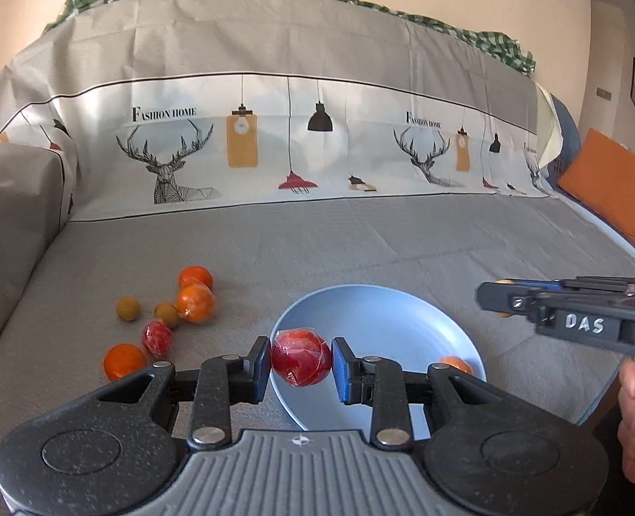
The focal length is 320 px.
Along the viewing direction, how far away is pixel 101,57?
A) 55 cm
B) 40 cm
B
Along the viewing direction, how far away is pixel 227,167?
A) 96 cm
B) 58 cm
B
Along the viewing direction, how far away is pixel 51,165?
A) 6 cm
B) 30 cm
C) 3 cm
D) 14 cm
B
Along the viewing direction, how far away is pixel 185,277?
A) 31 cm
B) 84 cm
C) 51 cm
A
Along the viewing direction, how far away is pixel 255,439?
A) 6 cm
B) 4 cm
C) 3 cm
A
